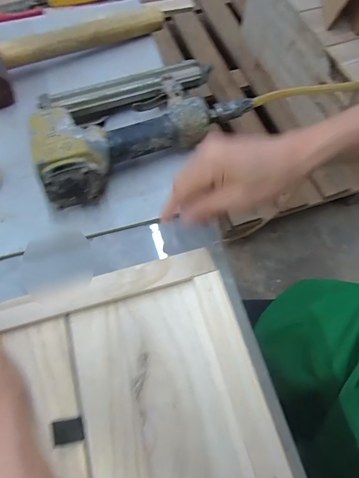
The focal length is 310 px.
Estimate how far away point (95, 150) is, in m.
0.333
